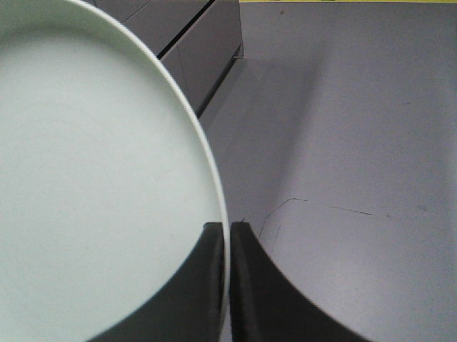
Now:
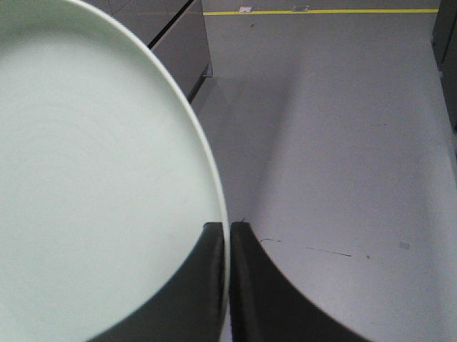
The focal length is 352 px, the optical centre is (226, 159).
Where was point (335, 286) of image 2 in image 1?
[356, 239]
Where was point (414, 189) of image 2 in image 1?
[435, 160]
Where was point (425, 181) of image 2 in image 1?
[445, 153]
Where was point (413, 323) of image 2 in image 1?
[428, 272]
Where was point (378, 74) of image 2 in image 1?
[404, 58]
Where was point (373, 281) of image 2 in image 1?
[392, 236]
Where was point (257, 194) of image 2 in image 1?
[284, 161]
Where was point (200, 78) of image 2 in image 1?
[230, 60]
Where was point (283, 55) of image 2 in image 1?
[310, 40]
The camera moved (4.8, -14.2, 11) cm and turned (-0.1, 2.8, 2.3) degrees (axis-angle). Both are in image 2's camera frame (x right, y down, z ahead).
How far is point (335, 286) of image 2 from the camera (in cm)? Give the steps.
Match in image 1: (356, 239)
Lens distortion: small
Without the rotation = (356, 239) rotated by (0.1, -2.8, -2.3) degrees = (340, 232)
Disparity in y = 232 - 286 = -54 px
Pixels from centre = 232 - 159 = 73 px
Depth = (focal length * move down - pixels from centre * move ahead) / disparity = (352 * (-14.2) - 73 * 11) / (-54) = (-4998.4 - 803) / (-54) = -5801.4 / (-54) = 107.4 cm
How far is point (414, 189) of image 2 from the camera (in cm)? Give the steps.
Match in image 1: (435, 160)
Lens distortion: small
Without the rotation = (435, 160) rotated by (0.1, -2.8, -2.3) degrees = (412, 152)
Disparity in y = 152 - 189 = -37 px
Pixels from centre = 152 - 159 = -7 px
Depth = (focal length * move down - pixels from centre * move ahead) / disparity = (352 * (-14.2) - (-7) * 11) / (-37) = (-4998.4 - (-77)) / (-37) = -4921.4 / (-37) = 133.0 cm
